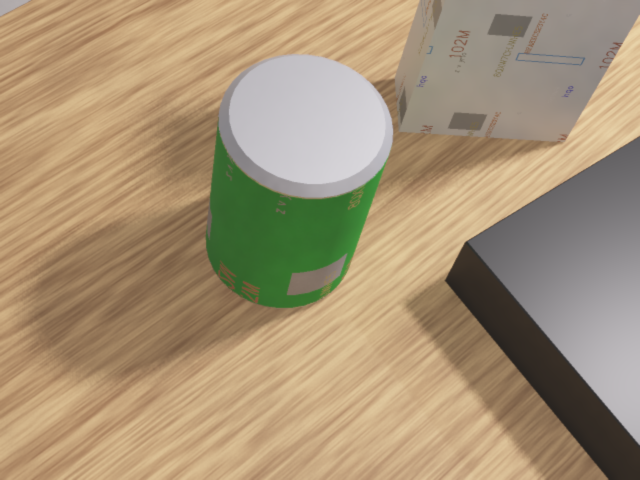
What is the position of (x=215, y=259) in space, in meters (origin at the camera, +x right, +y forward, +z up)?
(-0.050, 0.519, -0.009)

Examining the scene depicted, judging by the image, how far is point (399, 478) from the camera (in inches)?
19.49

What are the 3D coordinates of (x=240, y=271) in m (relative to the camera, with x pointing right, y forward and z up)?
(-0.037, 0.505, -0.015)

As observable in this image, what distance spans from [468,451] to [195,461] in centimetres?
12.7

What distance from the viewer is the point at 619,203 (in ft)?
1.768

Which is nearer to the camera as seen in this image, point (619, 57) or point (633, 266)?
point (633, 266)

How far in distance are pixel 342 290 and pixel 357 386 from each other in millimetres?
51

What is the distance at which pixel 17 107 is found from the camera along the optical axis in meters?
0.565

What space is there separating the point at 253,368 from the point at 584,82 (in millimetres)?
225

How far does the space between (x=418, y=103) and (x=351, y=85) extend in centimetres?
11.4

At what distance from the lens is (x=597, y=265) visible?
0.519 meters

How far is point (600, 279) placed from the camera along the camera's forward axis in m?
0.515

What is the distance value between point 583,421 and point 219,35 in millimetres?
288

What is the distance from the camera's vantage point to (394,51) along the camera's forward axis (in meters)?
0.622

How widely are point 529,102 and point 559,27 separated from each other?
59 millimetres

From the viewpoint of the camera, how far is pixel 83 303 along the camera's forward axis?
0.516 m

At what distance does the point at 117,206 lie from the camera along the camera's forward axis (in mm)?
545

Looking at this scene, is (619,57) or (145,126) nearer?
(145,126)

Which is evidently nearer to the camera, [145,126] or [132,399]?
[132,399]

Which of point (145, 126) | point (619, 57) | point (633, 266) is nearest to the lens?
point (633, 266)

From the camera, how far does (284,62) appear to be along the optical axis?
465 mm

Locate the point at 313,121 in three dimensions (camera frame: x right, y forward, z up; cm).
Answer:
(-0.3, 45.2, 4.9)

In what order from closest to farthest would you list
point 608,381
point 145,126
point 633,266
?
point 608,381, point 633,266, point 145,126
